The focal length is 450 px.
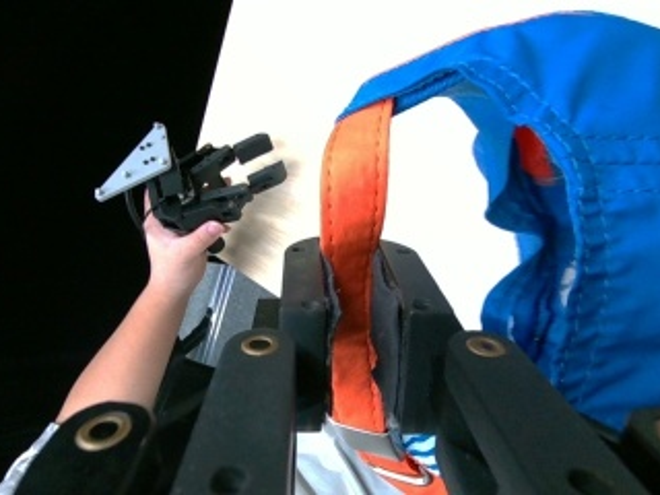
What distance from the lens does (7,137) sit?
1032 millimetres

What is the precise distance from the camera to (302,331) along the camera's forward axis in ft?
0.26

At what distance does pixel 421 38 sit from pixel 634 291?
1.155 feet

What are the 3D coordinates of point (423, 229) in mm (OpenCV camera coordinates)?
(79, -15, 383)

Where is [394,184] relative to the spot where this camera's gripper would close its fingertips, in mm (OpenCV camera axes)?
(55, -63, 294)

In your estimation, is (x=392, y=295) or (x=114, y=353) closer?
(x=392, y=295)

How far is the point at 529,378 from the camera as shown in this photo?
0.06 m

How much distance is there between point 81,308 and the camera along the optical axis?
1333 mm

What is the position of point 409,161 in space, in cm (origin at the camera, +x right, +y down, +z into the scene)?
(6.9, -7.5, 39.7)

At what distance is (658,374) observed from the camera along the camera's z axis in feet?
0.35

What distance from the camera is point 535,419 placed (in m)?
0.06

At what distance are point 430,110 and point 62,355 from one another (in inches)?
55.48

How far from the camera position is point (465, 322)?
352mm

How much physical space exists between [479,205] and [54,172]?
1156 millimetres

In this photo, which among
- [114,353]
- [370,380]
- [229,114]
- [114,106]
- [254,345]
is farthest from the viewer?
[114,106]

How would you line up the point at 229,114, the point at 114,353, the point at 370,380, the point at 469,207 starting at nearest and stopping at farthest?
the point at 370,380 → the point at 469,207 → the point at 114,353 → the point at 229,114

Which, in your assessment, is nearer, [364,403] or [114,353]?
[364,403]

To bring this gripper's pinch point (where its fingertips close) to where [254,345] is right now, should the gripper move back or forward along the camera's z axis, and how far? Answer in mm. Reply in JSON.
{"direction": "back", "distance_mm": 39}

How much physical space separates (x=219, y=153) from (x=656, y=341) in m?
0.42

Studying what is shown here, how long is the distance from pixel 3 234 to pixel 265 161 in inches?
37.74

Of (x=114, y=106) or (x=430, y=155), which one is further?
(x=114, y=106)

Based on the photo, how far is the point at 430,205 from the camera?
1.248 feet

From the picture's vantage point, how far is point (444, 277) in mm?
367

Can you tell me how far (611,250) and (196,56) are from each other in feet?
4.39

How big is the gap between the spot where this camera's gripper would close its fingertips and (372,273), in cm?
1.0

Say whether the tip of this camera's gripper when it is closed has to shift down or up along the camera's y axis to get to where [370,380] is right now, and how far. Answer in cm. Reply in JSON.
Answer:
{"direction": "down", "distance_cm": 2.7}

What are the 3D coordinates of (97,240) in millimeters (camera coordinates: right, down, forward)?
(-681, -21, 1281)
